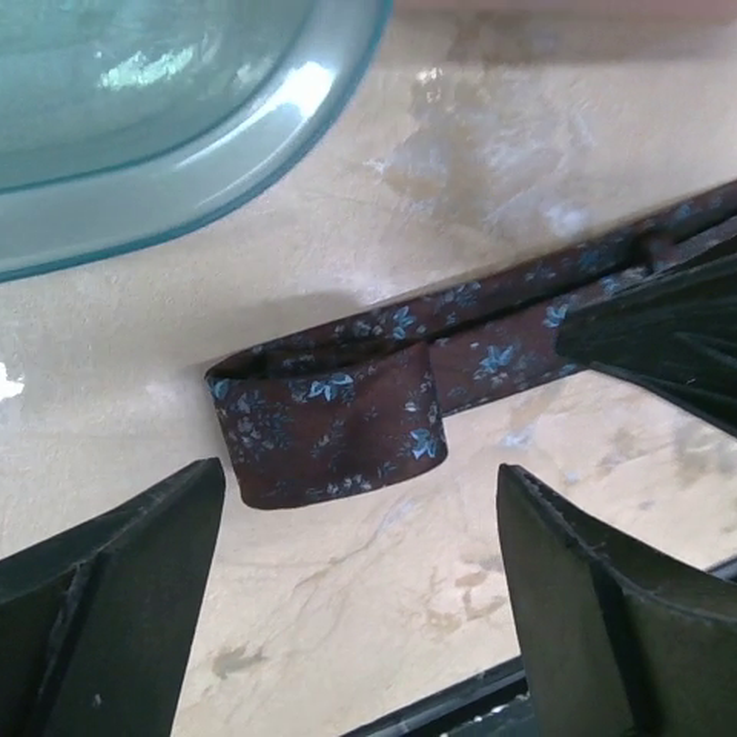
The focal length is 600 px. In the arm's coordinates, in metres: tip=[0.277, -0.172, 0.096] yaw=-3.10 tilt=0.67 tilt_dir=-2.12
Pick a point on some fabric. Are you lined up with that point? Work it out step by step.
Fabric: at (330, 410)
Spot straight below the gripper: (304, 411)
Error right in the picture ~ 0.009 m
Error up in the picture ~ -0.001 m
Picture right, in the arm's axes = (cos(yaw), sin(yaw)) = (cos(-3.10), sin(-3.10)) = (-0.999, -0.042)
Picture up, in the arm's axes = (-sin(yaw), cos(yaw)) = (0.042, -0.999)
Move = error right * picture right + error up * picture up = 0.009 * (-0.999, -0.042) + (-0.001) * (0.042, -0.999) = (-0.009, 0.001) m
Goal = tip + move = (0.277, -0.172) + (-0.009, 0.001) = (0.268, -0.171) m
Distance to move = sqrt((-0.009)**2 + 0.001**2) = 0.009 m
Lined up (within 0.02 m)? 0.009 < 0.02, so yes
